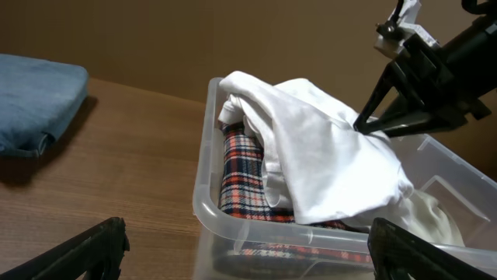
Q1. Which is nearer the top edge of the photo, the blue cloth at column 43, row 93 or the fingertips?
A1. the blue cloth at column 43, row 93

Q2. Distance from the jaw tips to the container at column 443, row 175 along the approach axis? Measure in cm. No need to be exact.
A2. 26

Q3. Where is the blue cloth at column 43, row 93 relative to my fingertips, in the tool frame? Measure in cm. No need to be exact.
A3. left by 30, then down by 3, then forward by 28

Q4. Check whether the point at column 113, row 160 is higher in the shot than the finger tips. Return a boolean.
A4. true

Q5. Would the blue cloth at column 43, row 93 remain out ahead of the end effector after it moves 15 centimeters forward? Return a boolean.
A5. true

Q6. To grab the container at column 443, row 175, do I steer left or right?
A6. right

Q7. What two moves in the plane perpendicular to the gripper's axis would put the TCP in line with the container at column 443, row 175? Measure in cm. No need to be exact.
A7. right by 30, then down by 15

